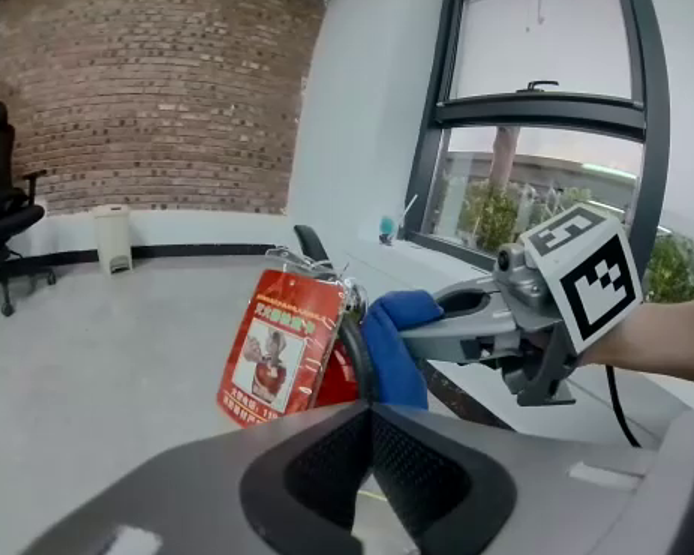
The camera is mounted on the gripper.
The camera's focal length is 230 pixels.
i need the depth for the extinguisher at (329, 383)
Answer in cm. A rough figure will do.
The depth is 15 cm.

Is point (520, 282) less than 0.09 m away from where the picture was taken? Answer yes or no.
no

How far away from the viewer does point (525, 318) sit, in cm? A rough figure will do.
It's about 12 cm away.

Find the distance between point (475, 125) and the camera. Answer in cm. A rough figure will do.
Roughly 81 cm.

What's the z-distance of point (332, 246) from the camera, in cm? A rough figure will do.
I'd say 120 cm.

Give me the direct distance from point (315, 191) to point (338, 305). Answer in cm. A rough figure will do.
They're about 136 cm apart.

